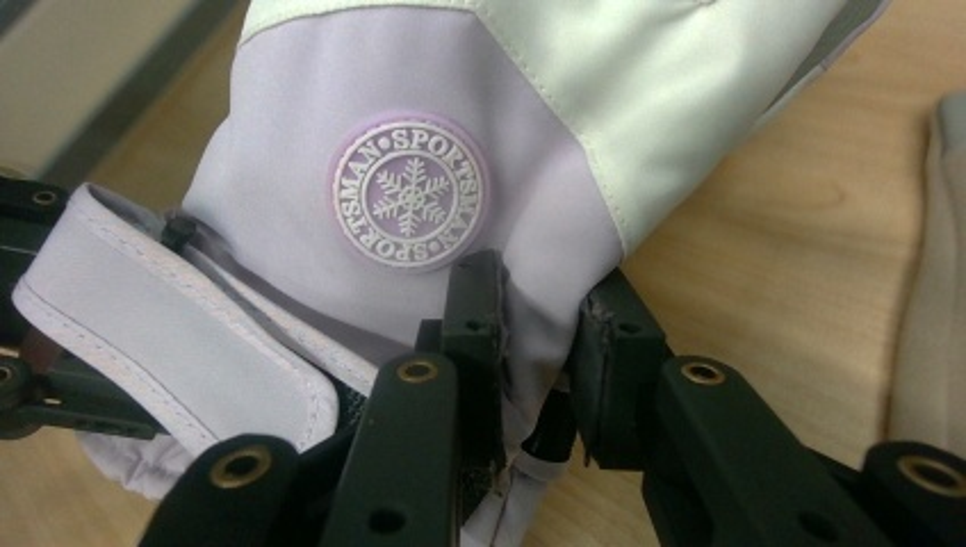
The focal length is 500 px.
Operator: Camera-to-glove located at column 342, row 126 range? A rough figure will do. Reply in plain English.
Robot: From where the picture was taken, the glove located at column 342, row 126 is about 8cm away.
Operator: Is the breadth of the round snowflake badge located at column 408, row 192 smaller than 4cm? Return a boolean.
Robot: True
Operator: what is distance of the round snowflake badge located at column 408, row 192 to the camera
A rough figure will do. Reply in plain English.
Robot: The camera sees the round snowflake badge located at column 408, row 192 at a depth of 8cm.
